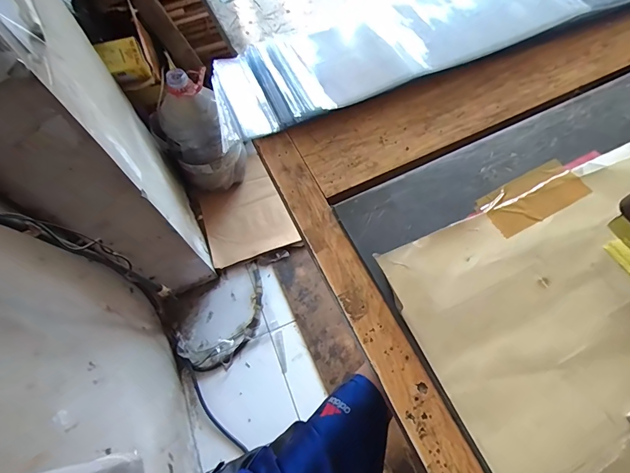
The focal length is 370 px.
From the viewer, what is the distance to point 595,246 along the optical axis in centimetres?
30.7

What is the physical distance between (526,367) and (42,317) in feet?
2.446

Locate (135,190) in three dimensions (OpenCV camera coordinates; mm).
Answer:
(-384, -99, 807)

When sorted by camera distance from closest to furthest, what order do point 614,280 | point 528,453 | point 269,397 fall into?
point 528,453
point 614,280
point 269,397

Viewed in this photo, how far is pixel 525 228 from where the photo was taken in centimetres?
31.8

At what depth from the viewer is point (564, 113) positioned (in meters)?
0.378

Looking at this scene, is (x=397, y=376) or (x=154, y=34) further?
(x=154, y=34)

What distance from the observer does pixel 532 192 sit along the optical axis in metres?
0.336

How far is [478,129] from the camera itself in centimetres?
38.3

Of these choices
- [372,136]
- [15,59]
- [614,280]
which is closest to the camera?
[614,280]

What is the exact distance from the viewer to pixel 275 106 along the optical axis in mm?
397

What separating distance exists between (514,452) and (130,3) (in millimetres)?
1324

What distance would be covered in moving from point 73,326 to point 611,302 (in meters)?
0.856

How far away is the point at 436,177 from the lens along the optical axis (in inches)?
13.97

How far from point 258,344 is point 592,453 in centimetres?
100.7

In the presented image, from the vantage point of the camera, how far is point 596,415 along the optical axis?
252mm

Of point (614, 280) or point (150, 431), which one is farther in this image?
point (150, 431)

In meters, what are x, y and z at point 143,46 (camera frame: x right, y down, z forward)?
(-0.488, -0.542, 1.069)

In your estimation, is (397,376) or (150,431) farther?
(150,431)

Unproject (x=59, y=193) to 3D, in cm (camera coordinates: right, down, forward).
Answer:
(-49.7, -8.4, 73.7)

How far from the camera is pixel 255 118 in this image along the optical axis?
0.483m

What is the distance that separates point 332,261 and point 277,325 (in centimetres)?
90.6

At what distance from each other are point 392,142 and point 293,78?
4.90 inches
